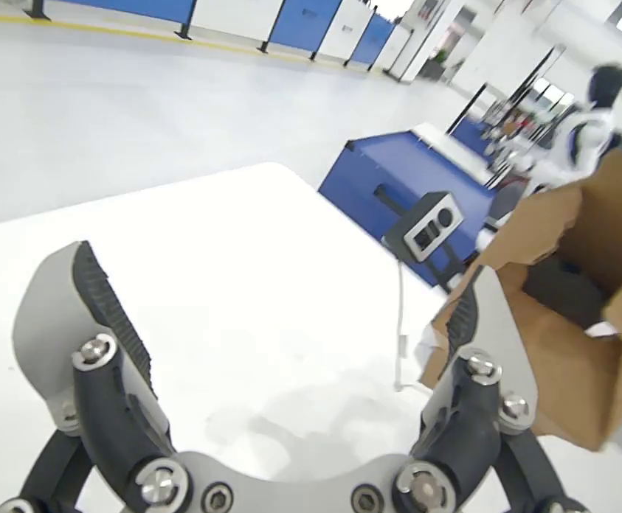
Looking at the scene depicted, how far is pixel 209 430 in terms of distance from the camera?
1.222ft

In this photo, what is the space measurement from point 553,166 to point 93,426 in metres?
2.551

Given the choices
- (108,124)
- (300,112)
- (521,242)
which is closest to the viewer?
(521,242)

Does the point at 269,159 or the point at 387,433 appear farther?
the point at 269,159

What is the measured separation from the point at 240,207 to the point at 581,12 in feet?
25.564

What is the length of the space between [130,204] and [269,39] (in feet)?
14.278

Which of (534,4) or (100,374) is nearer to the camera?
(100,374)

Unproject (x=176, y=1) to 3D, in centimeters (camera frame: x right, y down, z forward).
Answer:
(-119.5, -227.9, 299.9)

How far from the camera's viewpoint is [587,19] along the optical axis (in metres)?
5.613

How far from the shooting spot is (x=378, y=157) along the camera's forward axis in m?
0.914

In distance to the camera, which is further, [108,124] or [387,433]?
[108,124]

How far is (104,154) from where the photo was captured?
64.54 inches

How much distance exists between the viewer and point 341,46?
518.6cm

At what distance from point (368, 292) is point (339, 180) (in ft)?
1.175

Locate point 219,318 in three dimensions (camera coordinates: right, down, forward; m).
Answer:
(-0.126, 0.085, 0.482)

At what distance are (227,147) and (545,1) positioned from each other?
679.7 centimetres

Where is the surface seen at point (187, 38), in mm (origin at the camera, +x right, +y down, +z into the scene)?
(-1234, -2191, 3411)

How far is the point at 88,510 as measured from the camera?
0.271 metres

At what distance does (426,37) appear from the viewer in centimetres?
580.0

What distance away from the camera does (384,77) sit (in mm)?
6684

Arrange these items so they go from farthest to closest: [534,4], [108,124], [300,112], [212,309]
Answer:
[534,4]
[300,112]
[108,124]
[212,309]

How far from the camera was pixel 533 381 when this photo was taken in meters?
0.091

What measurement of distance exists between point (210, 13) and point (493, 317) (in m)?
4.141
